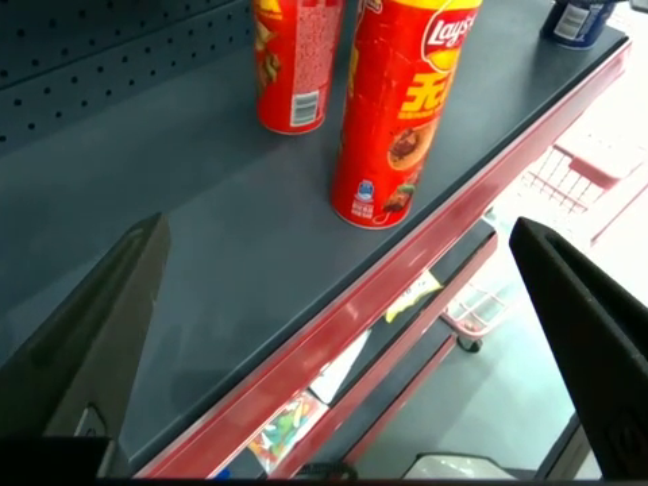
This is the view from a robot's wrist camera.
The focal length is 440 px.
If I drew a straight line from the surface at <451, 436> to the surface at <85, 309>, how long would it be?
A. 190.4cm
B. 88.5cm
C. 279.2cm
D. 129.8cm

D

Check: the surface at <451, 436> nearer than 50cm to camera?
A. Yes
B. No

B

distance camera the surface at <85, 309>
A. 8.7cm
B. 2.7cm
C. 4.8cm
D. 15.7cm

A

